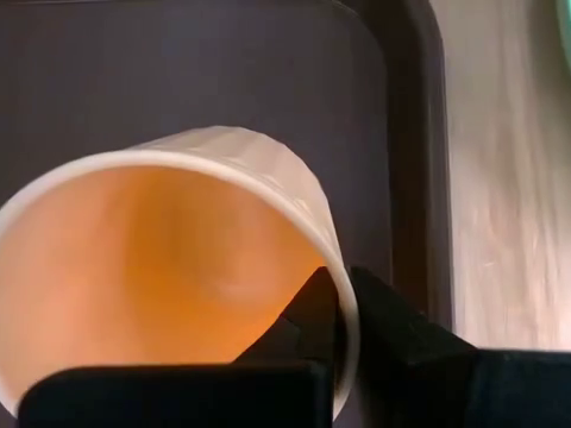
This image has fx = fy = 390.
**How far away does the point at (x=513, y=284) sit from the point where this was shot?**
Roughly 168 millimeters from the viewpoint.

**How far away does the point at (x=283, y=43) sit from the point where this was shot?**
Roughly 185 millimeters from the viewpoint.

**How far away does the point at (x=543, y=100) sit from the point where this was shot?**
Roughly 175 millimeters from the viewpoint.

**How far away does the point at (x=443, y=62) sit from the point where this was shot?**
Roughly 179 millimeters from the viewpoint.

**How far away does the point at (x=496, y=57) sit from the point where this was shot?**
Roughly 178 millimeters from the viewpoint.

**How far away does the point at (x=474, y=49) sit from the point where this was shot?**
Roughly 180 millimeters from the viewpoint.

